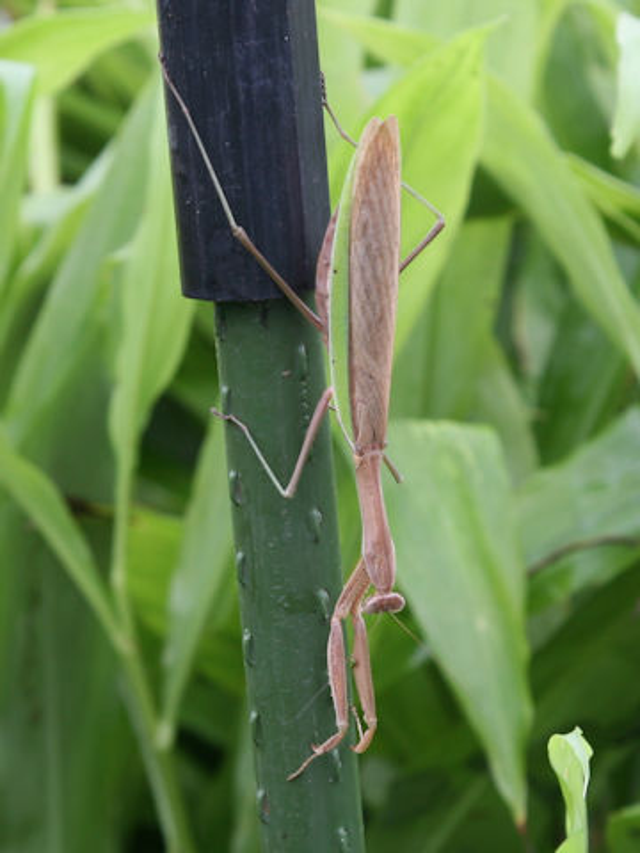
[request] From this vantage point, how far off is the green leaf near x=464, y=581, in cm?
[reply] Roughly 34.1 centimeters.
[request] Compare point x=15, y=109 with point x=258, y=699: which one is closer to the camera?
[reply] Point x=258, y=699.
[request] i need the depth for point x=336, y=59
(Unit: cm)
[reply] Somewhere near 36.0 centimeters.
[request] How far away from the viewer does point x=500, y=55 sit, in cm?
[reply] It's about 41.0 centimeters away.
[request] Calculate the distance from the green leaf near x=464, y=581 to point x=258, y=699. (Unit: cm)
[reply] Close to 11.6 centimeters.
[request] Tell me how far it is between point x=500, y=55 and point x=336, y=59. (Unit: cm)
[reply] Best guess: 6.2 centimeters.
